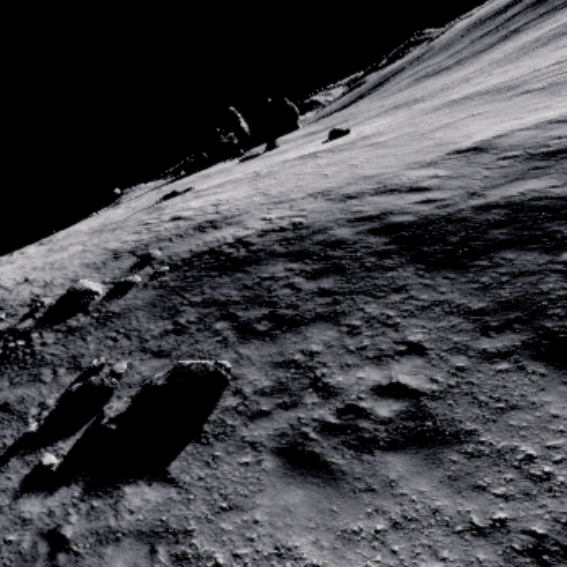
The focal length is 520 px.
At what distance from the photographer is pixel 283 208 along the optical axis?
19176mm

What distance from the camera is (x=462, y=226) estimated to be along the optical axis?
43.4 feet

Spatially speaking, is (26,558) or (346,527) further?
(26,558)

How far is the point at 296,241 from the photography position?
15.8 metres

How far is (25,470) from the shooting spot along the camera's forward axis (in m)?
9.46

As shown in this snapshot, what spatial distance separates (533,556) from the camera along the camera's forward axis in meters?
5.75

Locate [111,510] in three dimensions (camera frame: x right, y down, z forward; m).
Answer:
(-2.79, 3.69, 7.97)

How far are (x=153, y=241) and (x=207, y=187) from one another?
15.4 m

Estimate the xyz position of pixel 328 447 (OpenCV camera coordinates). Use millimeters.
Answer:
(632, 2475, 7967)

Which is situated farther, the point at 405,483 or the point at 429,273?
the point at 429,273

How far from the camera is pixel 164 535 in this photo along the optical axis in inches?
288

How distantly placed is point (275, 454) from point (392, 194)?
10795 mm

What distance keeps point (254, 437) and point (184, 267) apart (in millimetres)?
9199

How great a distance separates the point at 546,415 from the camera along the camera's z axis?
7.41 m

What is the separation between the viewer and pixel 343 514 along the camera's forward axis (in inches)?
270

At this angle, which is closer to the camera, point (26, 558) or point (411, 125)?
point (26, 558)

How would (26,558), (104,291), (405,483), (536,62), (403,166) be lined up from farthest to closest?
(536,62) > (403,166) > (104,291) > (26,558) > (405,483)

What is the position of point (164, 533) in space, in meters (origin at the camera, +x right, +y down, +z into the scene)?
(-1.75, 3.67, 7.33)

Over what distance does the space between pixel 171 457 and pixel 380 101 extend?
6785 cm

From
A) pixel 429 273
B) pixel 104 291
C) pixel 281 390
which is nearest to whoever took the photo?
pixel 281 390

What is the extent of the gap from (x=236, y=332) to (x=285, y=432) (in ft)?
12.9

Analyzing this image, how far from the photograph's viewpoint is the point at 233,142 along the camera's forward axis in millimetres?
43492

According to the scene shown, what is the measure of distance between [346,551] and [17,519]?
577 cm
